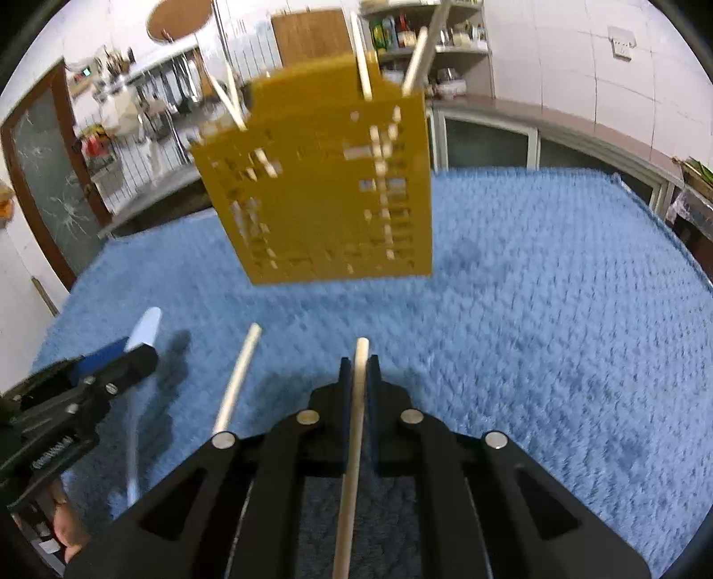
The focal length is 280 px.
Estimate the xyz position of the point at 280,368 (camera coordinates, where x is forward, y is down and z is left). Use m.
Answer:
(0.162, 0.047, 0.048)

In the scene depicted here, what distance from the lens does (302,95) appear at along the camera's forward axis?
17.7 centimetres

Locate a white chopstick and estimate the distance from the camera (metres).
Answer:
(235, 379), 0.155 metres

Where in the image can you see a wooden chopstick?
(356, 401)

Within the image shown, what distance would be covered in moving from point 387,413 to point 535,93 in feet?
5.576

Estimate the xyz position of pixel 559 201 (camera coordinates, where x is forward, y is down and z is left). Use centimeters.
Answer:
(25.0, -10.9, -24.2)

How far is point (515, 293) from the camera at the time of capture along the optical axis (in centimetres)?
17.1

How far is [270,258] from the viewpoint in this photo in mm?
204

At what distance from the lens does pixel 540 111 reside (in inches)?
30.91

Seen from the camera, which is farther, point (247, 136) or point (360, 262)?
point (360, 262)

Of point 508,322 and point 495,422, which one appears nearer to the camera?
point 495,422

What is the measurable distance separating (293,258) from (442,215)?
15.3 centimetres

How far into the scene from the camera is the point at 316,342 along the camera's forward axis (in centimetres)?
17.2

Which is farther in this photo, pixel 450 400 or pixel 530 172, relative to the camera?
pixel 530 172

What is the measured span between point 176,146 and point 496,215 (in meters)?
1.455

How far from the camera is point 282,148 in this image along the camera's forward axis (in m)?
0.142

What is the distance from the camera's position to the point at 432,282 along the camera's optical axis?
192mm

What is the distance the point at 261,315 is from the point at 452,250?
0.160 metres

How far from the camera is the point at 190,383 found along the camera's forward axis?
16.1 cm
